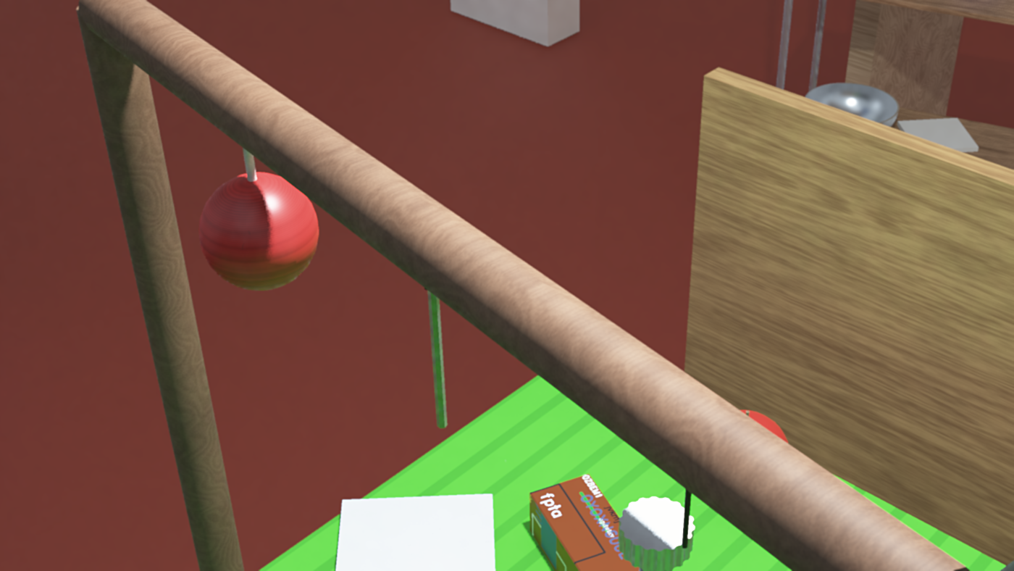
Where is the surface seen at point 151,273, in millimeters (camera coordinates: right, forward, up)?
(-157, 594, 5)

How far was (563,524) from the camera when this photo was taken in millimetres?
872

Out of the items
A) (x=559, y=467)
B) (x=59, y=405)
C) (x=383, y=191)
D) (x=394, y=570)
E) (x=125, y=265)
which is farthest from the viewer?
(x=125, y=265)

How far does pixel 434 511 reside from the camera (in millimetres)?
924

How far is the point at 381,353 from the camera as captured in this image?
7.683 ft

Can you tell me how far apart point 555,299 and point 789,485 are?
0.084 metres

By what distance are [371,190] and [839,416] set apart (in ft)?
2.752

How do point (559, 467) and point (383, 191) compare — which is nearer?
point (383, 191)

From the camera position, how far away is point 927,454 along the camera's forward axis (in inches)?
43.45

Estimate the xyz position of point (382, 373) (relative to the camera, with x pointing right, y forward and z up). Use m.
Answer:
(-0.212, 2.295, -0.150)

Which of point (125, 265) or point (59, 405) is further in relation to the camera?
point (125, 265)

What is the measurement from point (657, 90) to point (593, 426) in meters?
2.222

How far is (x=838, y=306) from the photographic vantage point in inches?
43.34

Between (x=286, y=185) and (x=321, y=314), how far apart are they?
1.979 m

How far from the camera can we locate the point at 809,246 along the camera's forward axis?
109.4cm

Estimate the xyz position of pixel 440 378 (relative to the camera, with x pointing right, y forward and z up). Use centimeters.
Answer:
(-2.1, 41.7, -2.9)

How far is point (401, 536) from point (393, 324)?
1513mm

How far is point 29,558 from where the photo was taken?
6.432 ft

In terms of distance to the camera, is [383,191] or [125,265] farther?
[125,265]

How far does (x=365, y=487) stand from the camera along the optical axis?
6.780 ft

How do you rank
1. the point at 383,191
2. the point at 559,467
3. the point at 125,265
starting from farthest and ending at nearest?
the point at 125,265, the point at 559,467, the point at 383,191

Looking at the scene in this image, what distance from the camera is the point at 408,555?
2.923 feet

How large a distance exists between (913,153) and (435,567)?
1.500 ft
